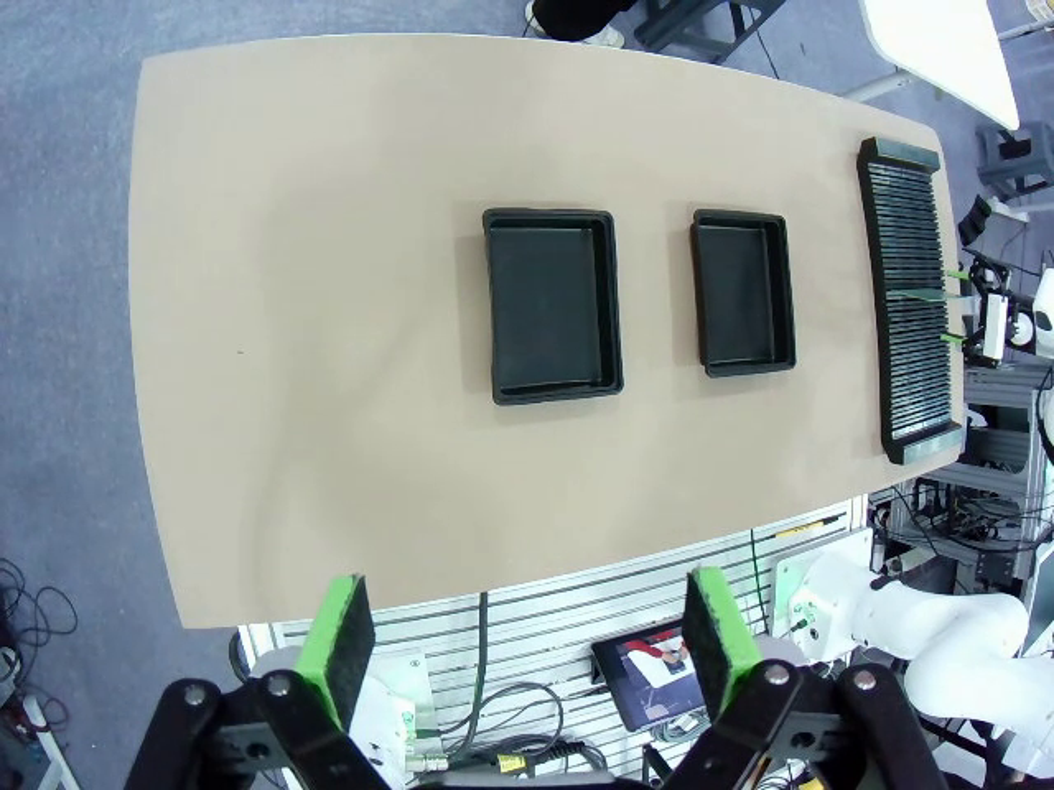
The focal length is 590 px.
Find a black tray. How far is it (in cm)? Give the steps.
Position in the image: (550, 259)
Opposite edges: (547, 211), (558, 398)
Span in pixels = sqrt((558 - 547)**2 + (398 - 211)**2) = 187 px
Physical span ~ 18.9 cm
Depth = focal length * physical span / span in pixels = 590 * 18.9 / 187 = 59.6 cm
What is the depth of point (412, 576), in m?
0.587
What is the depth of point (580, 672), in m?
0.820
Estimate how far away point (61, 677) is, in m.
1.179
